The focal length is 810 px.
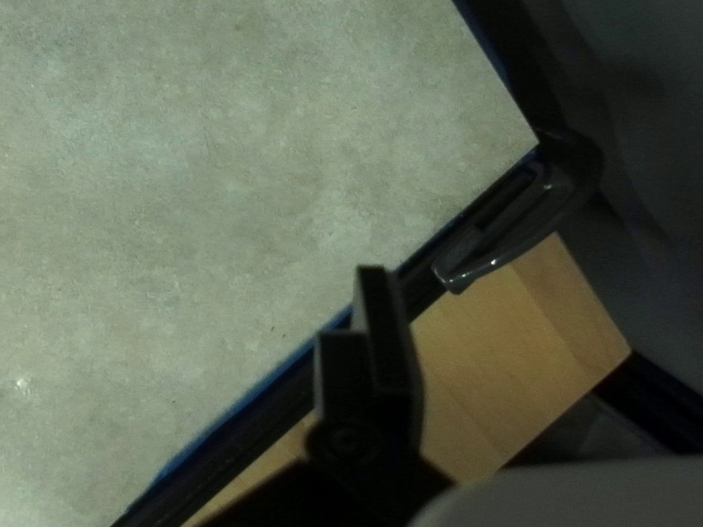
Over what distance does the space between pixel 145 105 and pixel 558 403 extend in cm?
30.6

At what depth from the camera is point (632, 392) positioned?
732 mm

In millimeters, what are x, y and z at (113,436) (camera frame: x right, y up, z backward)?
(-120, -88, -401)

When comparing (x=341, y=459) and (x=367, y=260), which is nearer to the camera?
(x=341, y=459)

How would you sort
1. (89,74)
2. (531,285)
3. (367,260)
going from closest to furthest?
(89,74) < (367,260) < (531,285)

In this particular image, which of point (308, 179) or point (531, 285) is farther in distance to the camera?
point (531, 285)

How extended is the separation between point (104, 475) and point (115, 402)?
42 mm

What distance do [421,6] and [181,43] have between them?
0.374 ft

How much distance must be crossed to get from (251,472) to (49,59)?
0.23 m

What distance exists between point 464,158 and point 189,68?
0.486 ft

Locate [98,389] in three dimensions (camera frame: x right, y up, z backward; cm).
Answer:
(-12.4, -6.2, -38.9)

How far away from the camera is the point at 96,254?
36.7 centimetres

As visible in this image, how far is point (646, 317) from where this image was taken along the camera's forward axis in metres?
0.68

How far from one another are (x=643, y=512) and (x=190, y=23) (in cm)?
31.4

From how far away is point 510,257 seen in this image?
40.9 centimetres

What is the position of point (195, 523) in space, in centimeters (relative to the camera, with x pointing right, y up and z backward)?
(-8.2, -13.7, -42.1)

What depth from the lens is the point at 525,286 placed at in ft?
1.53

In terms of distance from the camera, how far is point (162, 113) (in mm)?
357

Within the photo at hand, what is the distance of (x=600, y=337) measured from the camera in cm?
49.9

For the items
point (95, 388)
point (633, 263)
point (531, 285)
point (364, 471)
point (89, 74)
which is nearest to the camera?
point (364, 471)

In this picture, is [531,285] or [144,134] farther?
[531,285]

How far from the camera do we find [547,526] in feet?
0.25

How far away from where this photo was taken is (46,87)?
33.5cm
